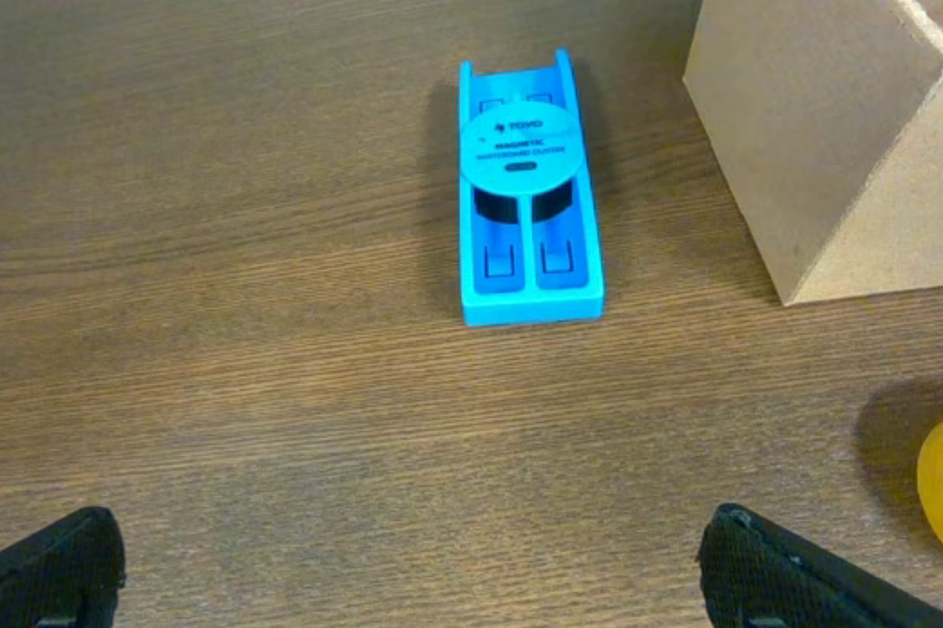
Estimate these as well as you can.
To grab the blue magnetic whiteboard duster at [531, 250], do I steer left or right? right
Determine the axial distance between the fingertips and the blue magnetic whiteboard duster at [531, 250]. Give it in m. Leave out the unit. 0.141
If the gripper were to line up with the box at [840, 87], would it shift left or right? right
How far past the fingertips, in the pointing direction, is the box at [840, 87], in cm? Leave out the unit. 10.7
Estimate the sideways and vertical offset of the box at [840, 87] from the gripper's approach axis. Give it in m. 0.120 to the right; 0.061 up
